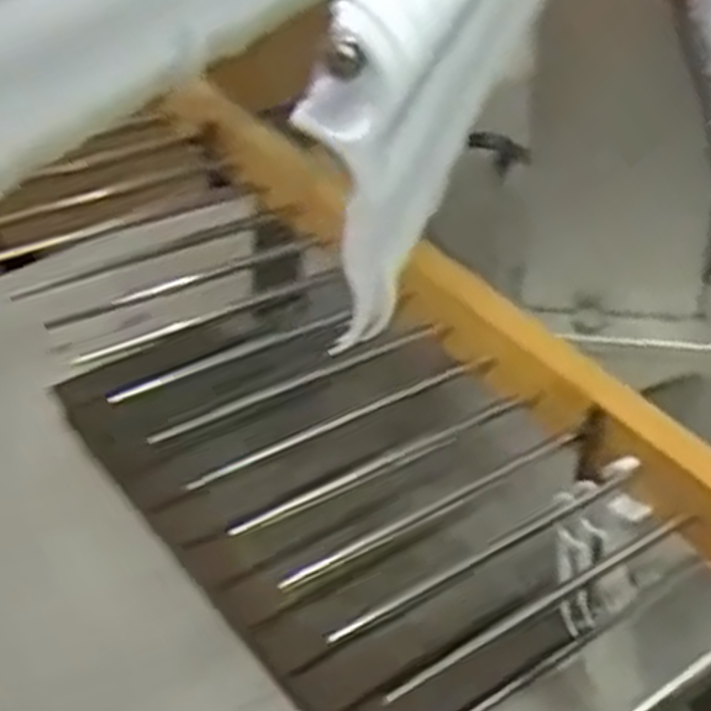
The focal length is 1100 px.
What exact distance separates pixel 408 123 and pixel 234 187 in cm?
34.7

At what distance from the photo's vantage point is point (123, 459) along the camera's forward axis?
22.88 inches

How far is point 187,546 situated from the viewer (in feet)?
1.763

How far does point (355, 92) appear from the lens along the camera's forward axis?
0.215 meters

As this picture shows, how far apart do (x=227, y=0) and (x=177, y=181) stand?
0.223 meters

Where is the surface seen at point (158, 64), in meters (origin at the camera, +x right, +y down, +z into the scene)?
(-0.053, -0.080, 0.340)

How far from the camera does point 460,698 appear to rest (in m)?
0.445

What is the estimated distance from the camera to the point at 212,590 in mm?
518

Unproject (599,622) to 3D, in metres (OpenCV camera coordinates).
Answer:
(0.109, 0.120, 0.475)

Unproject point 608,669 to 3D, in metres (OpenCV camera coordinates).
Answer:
(0.111, 0.139, 0.465)

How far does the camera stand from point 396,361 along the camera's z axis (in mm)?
479

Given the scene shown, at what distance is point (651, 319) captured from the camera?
64.9 cm

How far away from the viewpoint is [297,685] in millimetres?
468

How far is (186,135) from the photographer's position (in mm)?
590
